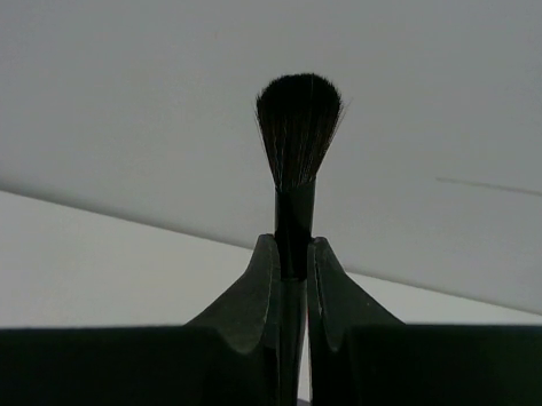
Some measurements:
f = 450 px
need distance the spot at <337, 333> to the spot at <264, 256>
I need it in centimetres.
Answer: about 5.4 centimetres
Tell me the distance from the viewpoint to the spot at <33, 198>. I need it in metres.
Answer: about 0.504 metres
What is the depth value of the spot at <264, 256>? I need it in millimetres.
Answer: about 127 millimetres
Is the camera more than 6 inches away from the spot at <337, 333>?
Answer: no
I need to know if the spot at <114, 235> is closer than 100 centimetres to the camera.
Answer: yes
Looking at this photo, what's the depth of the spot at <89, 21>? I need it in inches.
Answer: about 13.5 inches
